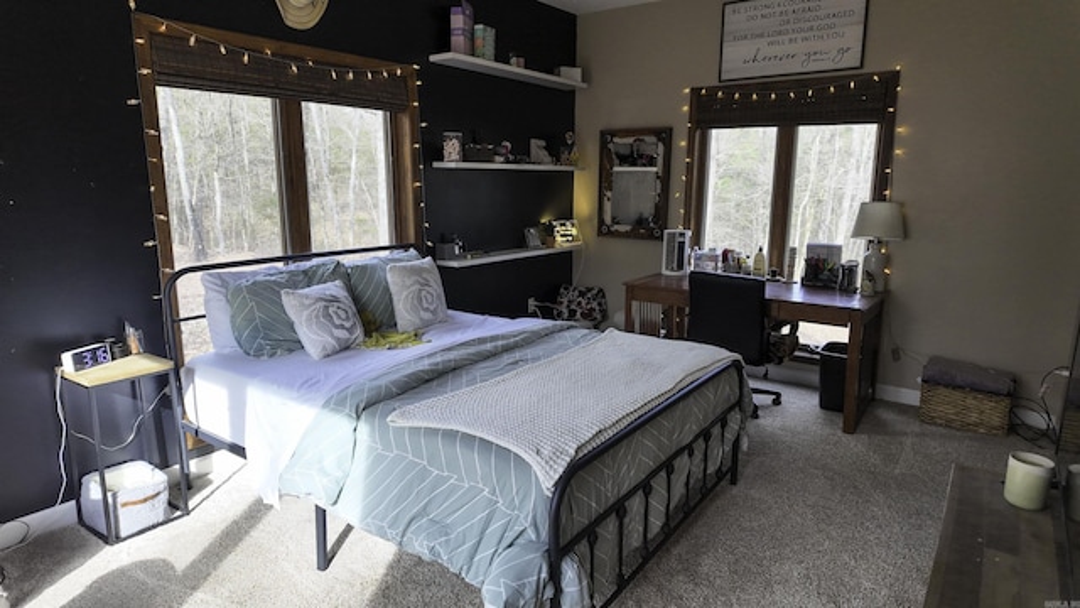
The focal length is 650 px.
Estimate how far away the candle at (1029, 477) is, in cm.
170.8
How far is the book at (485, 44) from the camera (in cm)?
419.9
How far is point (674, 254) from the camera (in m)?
4.730
